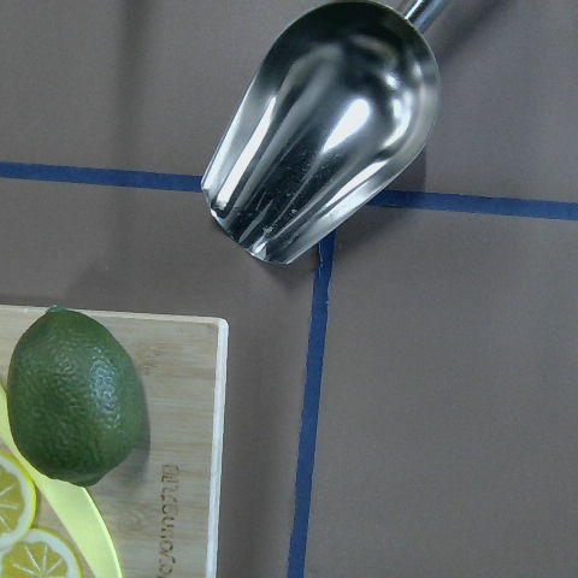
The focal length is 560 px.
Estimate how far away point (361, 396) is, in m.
0.332
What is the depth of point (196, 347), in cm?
32.5
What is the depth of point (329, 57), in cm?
30.0
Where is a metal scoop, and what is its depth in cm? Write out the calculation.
Location: (338, 111)
Edges: (255, 75), (410, 163)
Size in pixels = sqrt((410 - 255)^2 + (163 - 75)^2) = 178 px
Physical size: about 9.6 cm
Depth = focal length * physical size / size in pixels = 560 * 9.6 / 178 = 30.2 cm
